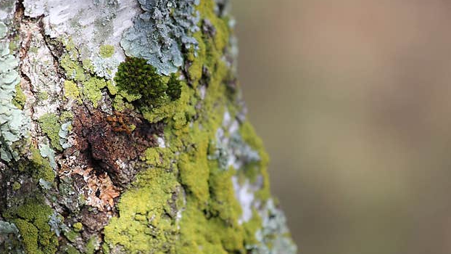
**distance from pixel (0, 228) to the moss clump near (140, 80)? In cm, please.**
6.6 cm.

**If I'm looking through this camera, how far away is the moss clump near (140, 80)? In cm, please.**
25.5 cm.

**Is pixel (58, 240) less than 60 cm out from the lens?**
Yes.

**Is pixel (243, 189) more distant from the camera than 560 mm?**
No.

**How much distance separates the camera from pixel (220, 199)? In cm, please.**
28.4 cm.

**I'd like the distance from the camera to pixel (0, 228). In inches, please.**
10.1 in.

